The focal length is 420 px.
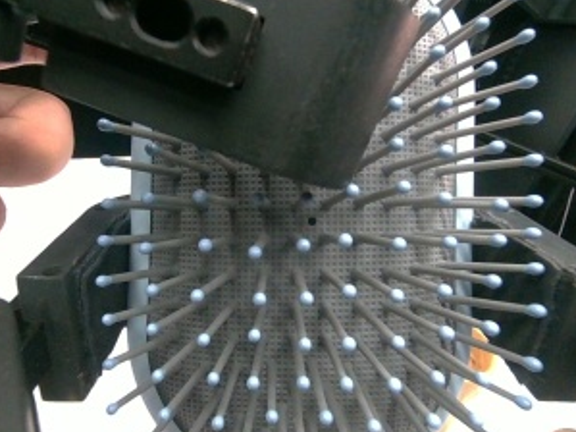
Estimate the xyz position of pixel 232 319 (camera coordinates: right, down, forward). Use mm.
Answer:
(-11, 20, 83)

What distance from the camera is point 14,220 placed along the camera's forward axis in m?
0.31

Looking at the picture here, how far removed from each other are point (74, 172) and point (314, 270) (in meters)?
0.40

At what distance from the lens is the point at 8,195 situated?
340mm

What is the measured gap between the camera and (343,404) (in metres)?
0.09

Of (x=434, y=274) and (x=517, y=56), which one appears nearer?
(x=434, y=274)

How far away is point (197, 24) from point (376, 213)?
53 mm

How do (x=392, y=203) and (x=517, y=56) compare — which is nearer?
(x=392, y=203)

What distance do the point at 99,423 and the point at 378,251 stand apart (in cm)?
18.5

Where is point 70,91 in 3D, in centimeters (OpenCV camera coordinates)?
(-2.6, -1.5, 4.8)

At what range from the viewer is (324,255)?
0.08 m

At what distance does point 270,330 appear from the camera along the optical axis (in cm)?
8.4

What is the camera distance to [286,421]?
8.5 cm

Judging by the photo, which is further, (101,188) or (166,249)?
(101,188)

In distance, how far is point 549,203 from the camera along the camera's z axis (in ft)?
4.85

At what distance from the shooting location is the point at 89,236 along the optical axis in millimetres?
64

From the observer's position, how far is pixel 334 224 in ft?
0.27

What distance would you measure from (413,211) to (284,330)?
0.117 ft

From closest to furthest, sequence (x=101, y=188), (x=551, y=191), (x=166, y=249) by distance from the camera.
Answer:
(x=166, y=249) → (x=101, y=188) → (x=551, y=191)

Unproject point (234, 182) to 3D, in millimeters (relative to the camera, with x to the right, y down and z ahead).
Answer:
(-10, -6, 78)

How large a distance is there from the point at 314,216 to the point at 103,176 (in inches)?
15.41

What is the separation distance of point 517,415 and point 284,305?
294mm

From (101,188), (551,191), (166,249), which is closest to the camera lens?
(166,249)
